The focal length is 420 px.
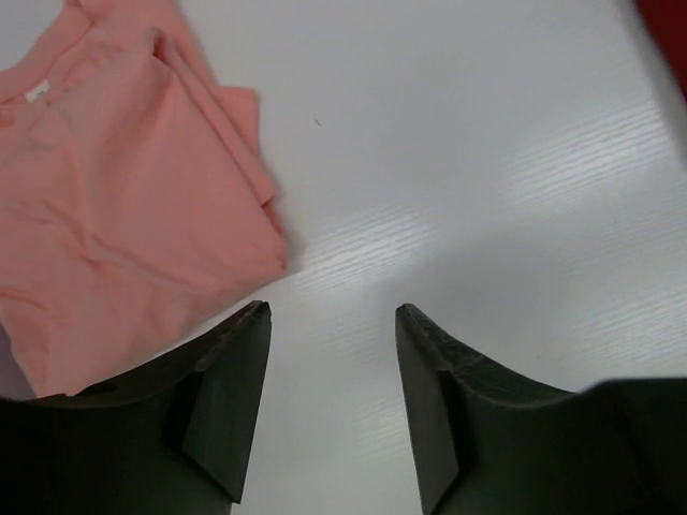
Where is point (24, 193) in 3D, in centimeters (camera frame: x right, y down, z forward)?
(-24.2, -5.3, 31.2)

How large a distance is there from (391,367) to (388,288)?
57 millimetres

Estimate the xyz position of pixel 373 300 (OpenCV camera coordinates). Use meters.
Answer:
(0.019, 0.027, 0.304)

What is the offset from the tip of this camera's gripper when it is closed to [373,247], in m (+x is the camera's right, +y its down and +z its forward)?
(0.025, -0.028, 0.154)

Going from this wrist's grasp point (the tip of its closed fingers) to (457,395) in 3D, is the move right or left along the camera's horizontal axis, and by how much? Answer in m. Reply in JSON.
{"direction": "right", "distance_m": 0.024}

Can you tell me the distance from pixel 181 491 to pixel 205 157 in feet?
0.84

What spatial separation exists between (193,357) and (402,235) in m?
0.22

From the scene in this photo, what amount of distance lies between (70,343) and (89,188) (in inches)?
4.68

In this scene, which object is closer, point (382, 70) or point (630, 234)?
point (630, 234)

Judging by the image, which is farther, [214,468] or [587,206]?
[587,206]

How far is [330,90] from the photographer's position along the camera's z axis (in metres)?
0.31

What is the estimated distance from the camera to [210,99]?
0.30 metres

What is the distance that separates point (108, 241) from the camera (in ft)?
1.01

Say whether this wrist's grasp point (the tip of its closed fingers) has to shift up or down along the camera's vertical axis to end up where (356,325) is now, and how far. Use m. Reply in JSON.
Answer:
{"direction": "down", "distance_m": 0.029}

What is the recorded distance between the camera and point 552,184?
0.28 meters

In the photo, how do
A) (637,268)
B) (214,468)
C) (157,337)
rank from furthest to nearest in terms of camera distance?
(157,337)
(637,268)
(214,468)

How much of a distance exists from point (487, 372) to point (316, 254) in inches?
9.28

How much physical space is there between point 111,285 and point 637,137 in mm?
378

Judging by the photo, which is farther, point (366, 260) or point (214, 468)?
point (366, 260)

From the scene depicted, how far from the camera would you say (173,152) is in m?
0.29

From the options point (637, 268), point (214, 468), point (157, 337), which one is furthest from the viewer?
point (157, 337)

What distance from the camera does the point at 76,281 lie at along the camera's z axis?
12.34 inches

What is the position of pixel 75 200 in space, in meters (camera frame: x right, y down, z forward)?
(-0.203, -0.048, 0.312)

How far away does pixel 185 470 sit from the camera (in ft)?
0.24

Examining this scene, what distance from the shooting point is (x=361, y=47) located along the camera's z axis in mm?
303

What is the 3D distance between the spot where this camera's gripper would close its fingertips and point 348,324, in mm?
161

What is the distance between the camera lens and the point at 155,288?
11.74 inches
